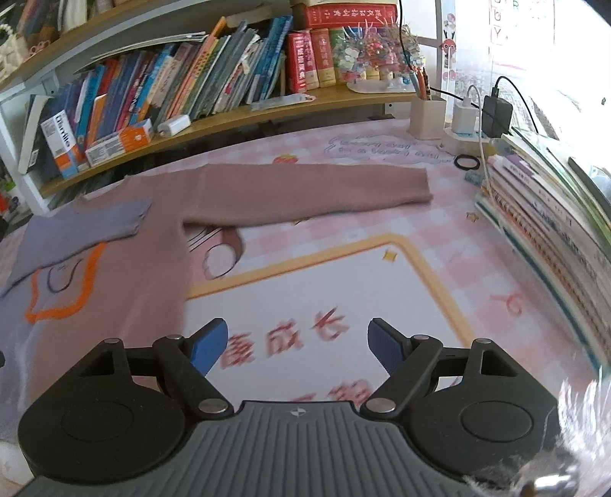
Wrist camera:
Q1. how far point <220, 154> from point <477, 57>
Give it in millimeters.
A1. About 917 millimeters.

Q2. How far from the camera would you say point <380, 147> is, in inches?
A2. That's 16.3 inches.

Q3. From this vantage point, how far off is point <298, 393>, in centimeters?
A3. Roughly 18.2 centimeters from the viewpoint.

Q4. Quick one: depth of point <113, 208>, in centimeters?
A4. About 37.2 centimeters from the camera.

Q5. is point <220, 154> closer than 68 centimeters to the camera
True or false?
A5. True.

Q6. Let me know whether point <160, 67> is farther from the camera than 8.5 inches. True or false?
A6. True.

